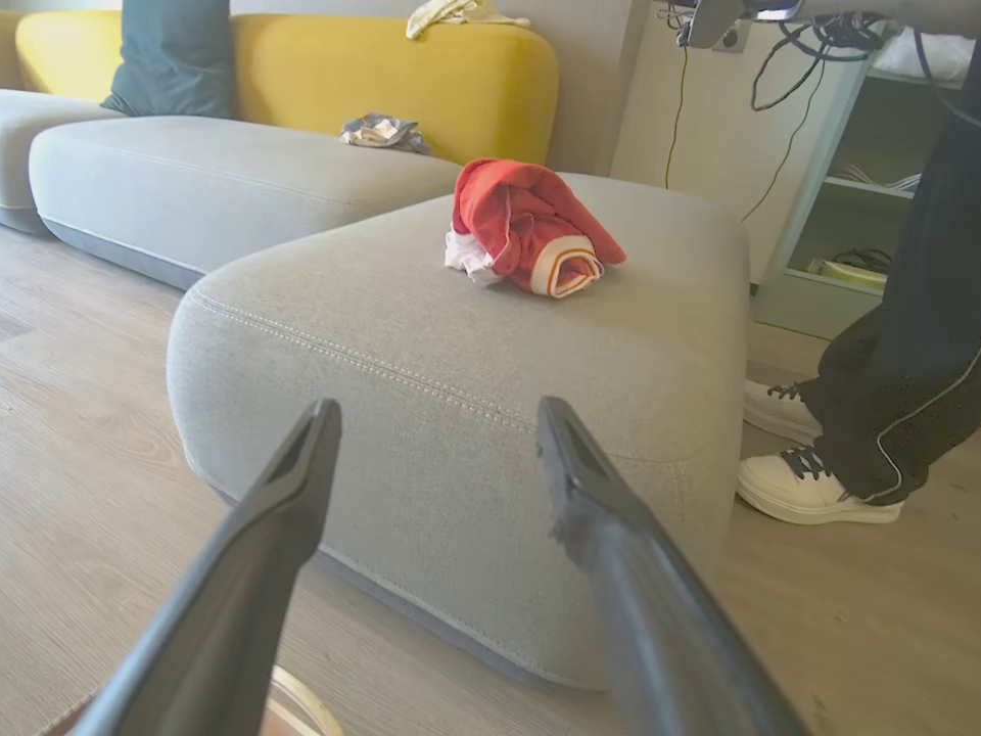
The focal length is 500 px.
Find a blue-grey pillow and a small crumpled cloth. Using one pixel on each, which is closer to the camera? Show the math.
Blue-grey pillow: pixel (176, 56), depth ≈ 140.7 cm
Small crumpled cloth: pixel (383, 131), depth ≈ 116.0 cm
Depths: 116.0 < 140.7
Closer to the camera: small crumpled cloth
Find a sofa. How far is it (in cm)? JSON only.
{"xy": [395, 82], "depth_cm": 128.5}
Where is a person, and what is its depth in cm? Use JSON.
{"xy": [959, 265], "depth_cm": 56.4}
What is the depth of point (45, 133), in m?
1.209
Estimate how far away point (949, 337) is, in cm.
59.0
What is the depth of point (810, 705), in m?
0.532
